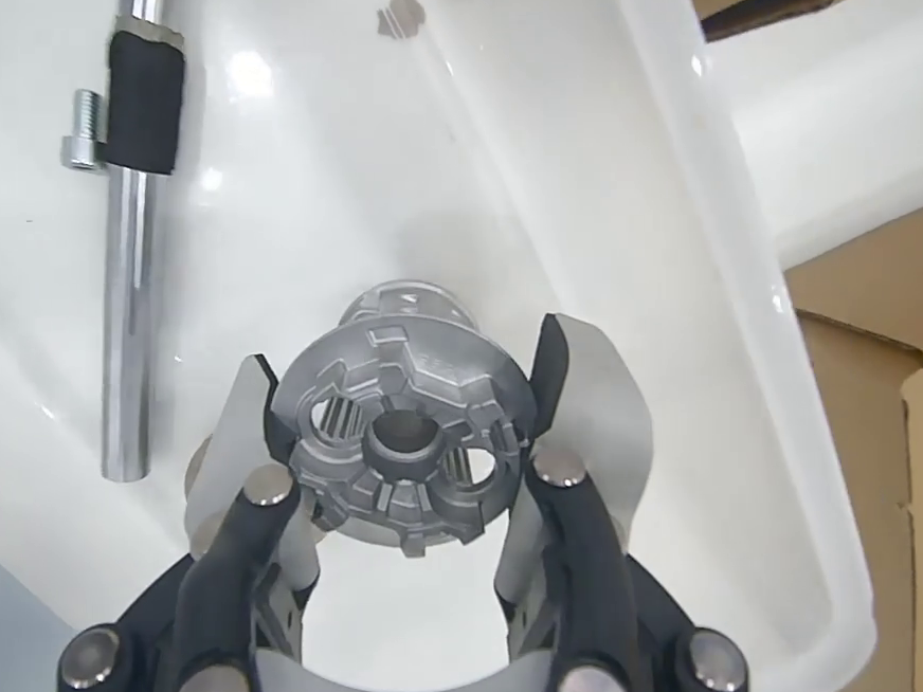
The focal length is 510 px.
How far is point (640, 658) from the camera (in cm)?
6.3
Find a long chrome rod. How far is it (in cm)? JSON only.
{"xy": [131, 252], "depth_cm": 15.5}
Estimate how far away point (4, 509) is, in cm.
17.7
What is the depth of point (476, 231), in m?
0.168
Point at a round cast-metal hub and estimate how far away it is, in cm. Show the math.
Position in the image: (403, 454)
Endpoints: (319, 339), (490, 519)
Span in the image = sqrt((490 - 319)**2 + (519 - 339)**2) = 248 px
Real span ~ 5.5 cm
Depth = focal length * real span / span in the image = 510 * 5.5 / 248 = 11.3 cm
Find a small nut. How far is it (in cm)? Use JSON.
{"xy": [399, 14], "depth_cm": 14.6}
